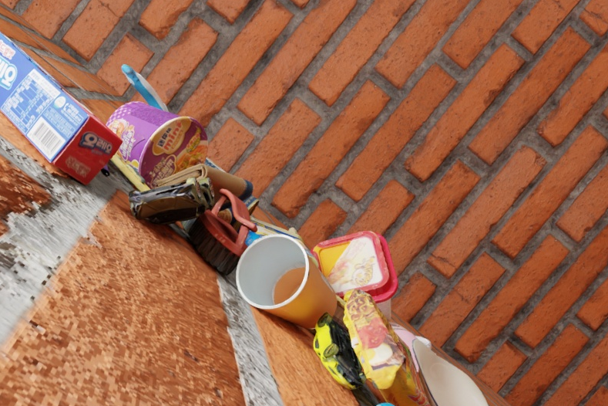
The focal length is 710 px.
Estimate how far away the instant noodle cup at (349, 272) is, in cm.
102.5
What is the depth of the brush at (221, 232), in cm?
78.9
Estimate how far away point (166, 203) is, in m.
0.690
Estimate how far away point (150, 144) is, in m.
0.849
